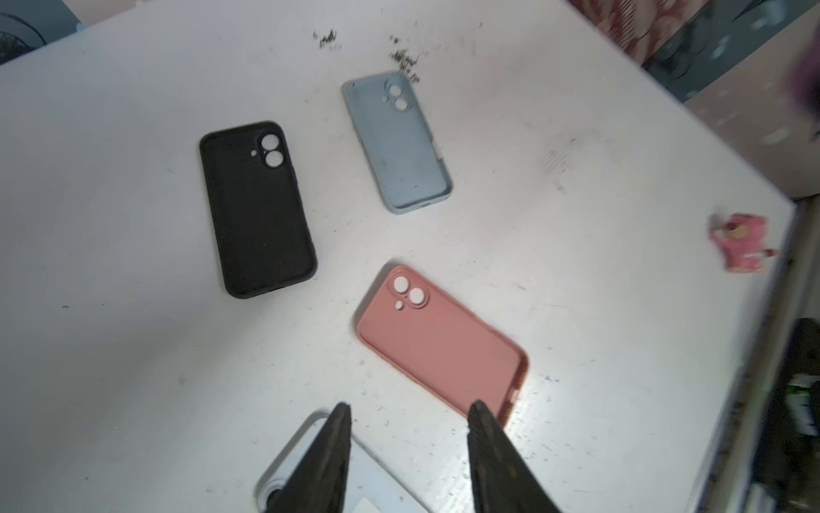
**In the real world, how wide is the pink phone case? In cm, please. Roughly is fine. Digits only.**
8

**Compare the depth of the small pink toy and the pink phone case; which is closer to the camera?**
pink phone case

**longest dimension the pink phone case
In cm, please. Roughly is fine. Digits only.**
15

